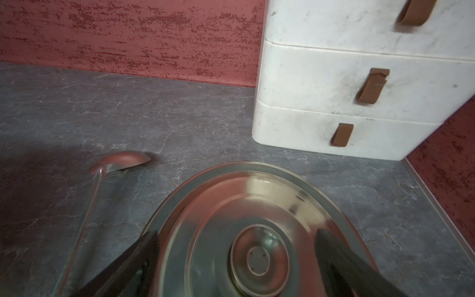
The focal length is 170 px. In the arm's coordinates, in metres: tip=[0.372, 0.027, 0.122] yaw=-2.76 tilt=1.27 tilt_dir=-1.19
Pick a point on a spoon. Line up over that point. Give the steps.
Spoon: at (88, 213)
Spot straight below the gripper: (233, 275)
Offset right in the picture ≈ -0.184 m
Offset up in the picture ≈ 0.061 m
Picture right, in the arm's axes = (cos(yaw), sin(yaw)) = (cos(-2.76), sin(-2.76)) = (-0.928, -0.372)
Picture up, in the arm's axes = (-sin(yaw), cos(yaw)) = (0.372, -0.928)
Move = offset right × picture right + offset up × picture up = -0.184 × (-0.928, -0.372) + 0.061 × (0.372, -0.928) = (0.193, 0.012) m
New position = tip + move = (0.372, 0.027) + (0.193, 0.012) = (0.565, 0.039) m
Length of the move = √(0.193² + 0.012²) = 0.193 m
Lined up to begin with (within 0.02 m)? 0.193 ≥ 0.02, so no
